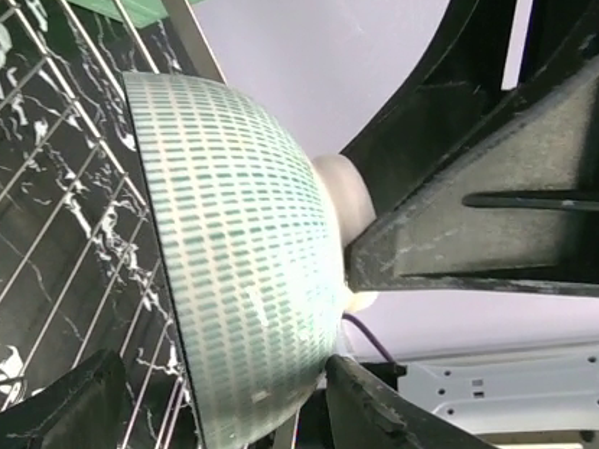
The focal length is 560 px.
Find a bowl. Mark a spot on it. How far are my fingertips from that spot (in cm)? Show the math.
Where the fingertips would meet: at (227, 365), depth ≈ 14.9 cm
Bowl: at (233, 244), depth ≈ 11.8 cm
Ahead = object depth - fingertip depth = 11.8 - 14.9 = -3.1 cm
Right of the fingertips ≈ 0.2 cm
Down from the fingertips ≈ -2.9 cm
Straight-line distance = √(ahead² + right² + down²) = √((-3.1)² + 0.2² + (-2.9)²) = 4.2 cm
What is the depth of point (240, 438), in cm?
13.7
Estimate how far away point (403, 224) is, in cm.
14.4
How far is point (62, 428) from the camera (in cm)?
9.5
